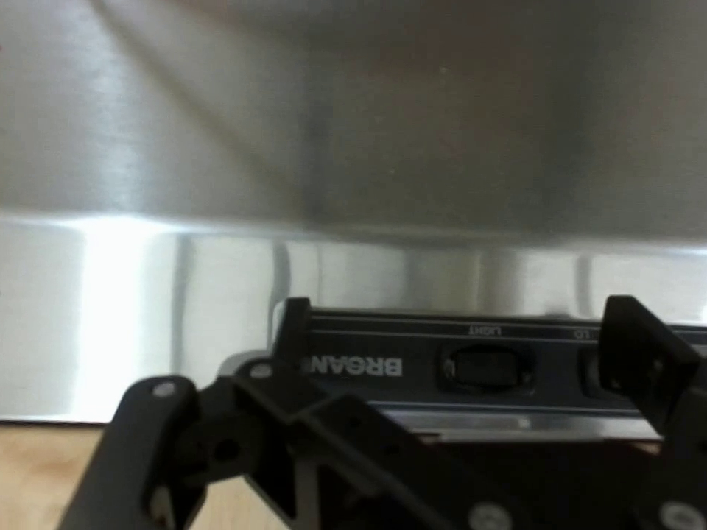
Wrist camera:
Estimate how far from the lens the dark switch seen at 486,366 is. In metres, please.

0.170

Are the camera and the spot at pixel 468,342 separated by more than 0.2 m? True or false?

false

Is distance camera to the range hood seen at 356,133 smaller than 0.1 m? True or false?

false

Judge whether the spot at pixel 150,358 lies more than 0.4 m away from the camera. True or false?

false

